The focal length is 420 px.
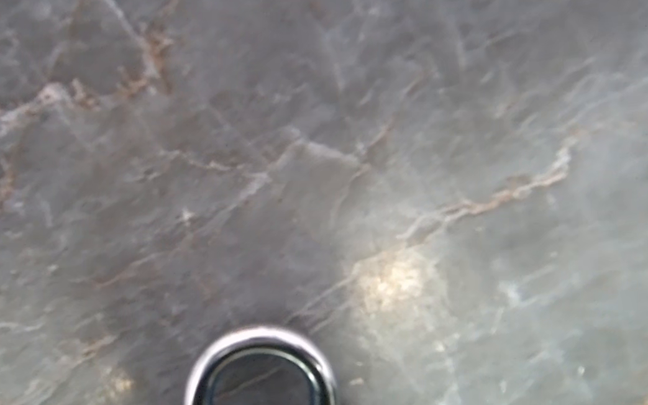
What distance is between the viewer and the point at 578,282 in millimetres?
98

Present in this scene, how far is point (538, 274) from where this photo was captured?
96mm

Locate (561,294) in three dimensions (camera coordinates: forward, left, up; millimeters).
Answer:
(98, -49, -19)

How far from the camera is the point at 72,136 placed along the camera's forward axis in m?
0.072

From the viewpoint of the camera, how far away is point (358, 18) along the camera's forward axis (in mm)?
80

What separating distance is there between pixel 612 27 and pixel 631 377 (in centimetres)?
7.0

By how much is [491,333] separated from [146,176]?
0.259 feet

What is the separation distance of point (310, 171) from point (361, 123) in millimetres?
13

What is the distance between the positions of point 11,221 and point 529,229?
0.104m

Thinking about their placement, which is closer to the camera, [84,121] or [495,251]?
[84,121]

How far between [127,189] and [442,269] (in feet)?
0.215

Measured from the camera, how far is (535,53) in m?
0.088

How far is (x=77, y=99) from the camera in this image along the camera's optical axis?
72 mm

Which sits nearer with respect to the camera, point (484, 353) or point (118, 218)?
point (118, 218)

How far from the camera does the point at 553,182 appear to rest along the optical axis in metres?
0.093

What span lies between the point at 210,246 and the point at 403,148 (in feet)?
0.136

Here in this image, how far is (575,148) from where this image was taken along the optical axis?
0.303ft

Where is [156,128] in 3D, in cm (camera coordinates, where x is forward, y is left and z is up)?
(7.5, 3.2, 1.3)

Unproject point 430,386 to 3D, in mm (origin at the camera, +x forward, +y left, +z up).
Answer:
(96, -23, -38)

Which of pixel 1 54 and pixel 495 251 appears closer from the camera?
pixel 1 54

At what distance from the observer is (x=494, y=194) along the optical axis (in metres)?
0.091
